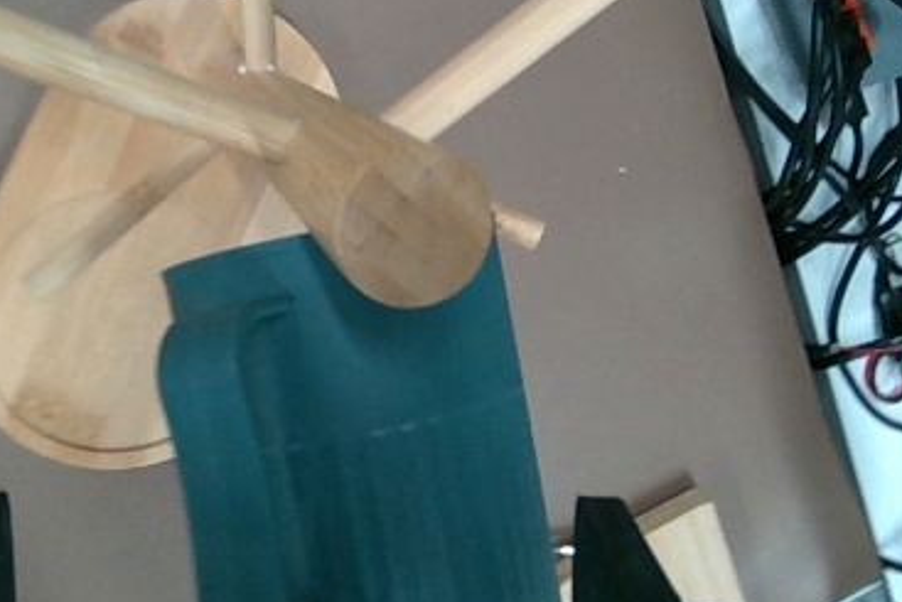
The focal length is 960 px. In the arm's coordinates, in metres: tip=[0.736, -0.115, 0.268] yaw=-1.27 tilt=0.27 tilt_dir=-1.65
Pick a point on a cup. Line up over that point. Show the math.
Cup: at (357, 490)
Going straight down, the gripper lands at: (274, 503)
Offset right in the image ≈ 0.017 m
Offset up in the image ≈ 0.001 m
Image right, in the arm's axes = (cos(yaw), sin(yaw)) = (cos(-1.27), sin(-1.27)) = (0.296, -0.955)
Image up, in the arm's axes = (-sin(yaw), cos(yaw)) = (0.955, 0.296)
Move = offset right × image right + offset up × image up = 0.017 × (0.296, -0.955) + 0.001 × (0.955, 0.296) = (0.006, -0.016) m
New position = tip + move = (0.736, -0.115) + (0.006, -0.016) = (0.742, -0.131) m
Length of the move = √(0.006² + (-0.016)²) = 0.017 m
Lined up before moving (within 0.02 m)? 0.017 < 0.02, so yes
